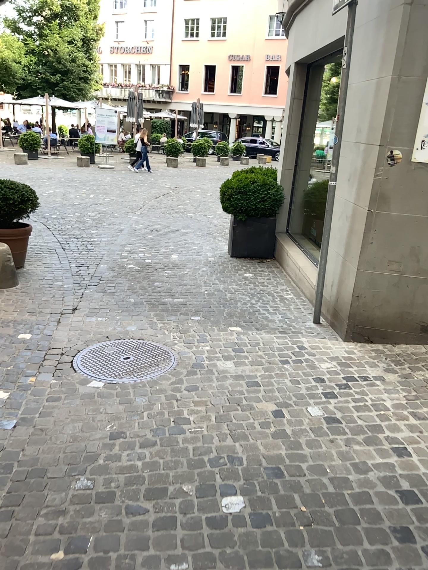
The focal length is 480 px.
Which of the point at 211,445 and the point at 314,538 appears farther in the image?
the point at 211,445

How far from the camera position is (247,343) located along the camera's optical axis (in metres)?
3.72

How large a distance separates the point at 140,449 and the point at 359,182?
102 inches

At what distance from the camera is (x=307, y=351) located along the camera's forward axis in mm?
3572

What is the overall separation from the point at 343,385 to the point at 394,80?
2.12m

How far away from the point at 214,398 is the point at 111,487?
0.92 meters

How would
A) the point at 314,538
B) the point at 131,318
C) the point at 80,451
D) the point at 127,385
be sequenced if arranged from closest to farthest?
1. the point at 314,538
2. the point at 80,451
3. the point at 127,385
4. the point at 131,318

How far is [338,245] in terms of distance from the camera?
3947 mm

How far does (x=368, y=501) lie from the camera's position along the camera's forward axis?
6.74 ft

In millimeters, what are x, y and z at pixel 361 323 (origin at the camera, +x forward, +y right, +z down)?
(3850, 1195, 357)

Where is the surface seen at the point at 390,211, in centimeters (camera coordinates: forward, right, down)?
(356, 132, -50)

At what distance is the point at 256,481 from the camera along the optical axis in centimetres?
216

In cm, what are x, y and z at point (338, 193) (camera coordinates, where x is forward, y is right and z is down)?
(400, 105, -71)

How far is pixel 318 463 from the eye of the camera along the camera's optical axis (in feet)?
7.52

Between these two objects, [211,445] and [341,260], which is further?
[341,260]

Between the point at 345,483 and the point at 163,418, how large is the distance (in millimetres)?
1014

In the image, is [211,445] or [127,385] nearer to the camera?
[211,445]

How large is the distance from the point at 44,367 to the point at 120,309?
1231 mm

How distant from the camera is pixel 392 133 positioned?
3398 mm

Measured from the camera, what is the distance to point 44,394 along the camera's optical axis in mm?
2844

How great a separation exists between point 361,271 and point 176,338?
154cm

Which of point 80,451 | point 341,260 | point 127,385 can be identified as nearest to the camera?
point 80,451

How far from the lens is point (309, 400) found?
2.86 meters
